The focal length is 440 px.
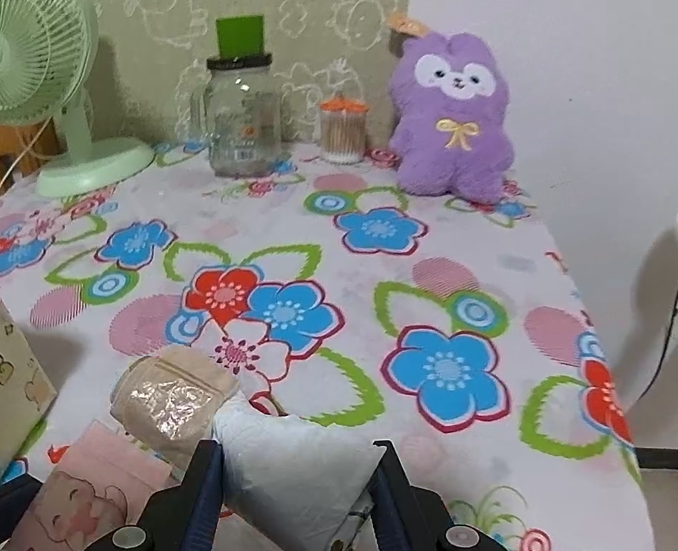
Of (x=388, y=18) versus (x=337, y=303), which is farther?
(x=388, y=18)

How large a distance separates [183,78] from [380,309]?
0.47 meters

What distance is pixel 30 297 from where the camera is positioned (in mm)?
303

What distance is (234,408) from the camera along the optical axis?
122 mm

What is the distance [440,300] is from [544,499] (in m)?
0.16

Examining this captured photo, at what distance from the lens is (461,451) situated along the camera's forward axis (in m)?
0.21

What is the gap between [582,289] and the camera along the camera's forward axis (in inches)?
26.38

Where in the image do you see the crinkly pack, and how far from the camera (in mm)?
(298, 475), 100 mm

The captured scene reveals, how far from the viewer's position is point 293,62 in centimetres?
54.3

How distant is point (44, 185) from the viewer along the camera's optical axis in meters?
0.48

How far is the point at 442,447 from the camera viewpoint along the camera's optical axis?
0.21 m

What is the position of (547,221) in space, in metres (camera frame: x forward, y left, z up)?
(0.617, -0.318, 0.090)

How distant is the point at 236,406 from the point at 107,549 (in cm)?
6.3

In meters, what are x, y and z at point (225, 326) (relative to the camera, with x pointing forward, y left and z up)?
(0.282, 0.075, -0.033)

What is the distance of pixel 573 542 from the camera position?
16.6 centimetres

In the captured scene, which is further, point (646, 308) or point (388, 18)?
point (646, 308)

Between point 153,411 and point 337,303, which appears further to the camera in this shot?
point 337,303

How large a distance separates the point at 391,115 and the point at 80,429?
52.1 cm
